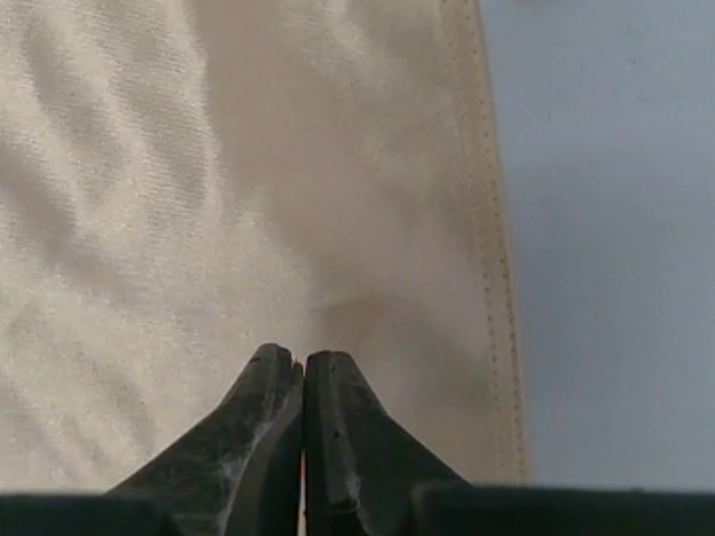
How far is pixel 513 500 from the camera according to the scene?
34mm

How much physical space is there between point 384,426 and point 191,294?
88mm

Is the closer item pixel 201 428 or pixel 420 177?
pixel 201 428

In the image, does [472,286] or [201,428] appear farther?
[472,286]

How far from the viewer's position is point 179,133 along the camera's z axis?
0.559ft

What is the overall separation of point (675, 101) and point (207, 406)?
125 millimetres

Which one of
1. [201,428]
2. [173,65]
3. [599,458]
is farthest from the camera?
[599,458]

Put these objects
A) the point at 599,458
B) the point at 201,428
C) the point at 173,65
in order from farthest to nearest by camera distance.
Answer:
1. the point at 599,458
2. the point at 173,65
3. the point at 201,428

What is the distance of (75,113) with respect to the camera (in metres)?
0.169

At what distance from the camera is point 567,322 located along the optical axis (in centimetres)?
18.2

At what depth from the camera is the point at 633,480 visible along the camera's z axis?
0.190 metres

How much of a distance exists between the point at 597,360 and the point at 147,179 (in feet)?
0.360

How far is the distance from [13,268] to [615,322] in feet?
0.450

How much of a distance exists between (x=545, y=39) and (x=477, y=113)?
0.021 meters

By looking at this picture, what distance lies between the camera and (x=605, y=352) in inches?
7.23

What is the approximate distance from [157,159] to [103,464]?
7.3 cm

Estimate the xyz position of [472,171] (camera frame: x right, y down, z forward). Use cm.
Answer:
(2.5, -2.1, 17.5)

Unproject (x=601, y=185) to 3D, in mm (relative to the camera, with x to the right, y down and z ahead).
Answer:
(54, -18, 177)

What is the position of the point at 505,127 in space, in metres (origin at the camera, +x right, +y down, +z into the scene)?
(0.032, -0.031, 0.174)

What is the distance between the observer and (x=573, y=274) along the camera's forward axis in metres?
0.180

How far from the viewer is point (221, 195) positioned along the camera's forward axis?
0.568 ft

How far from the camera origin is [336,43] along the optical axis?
0.169 metres

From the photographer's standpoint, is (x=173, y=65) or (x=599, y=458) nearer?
(x=173, y=65)
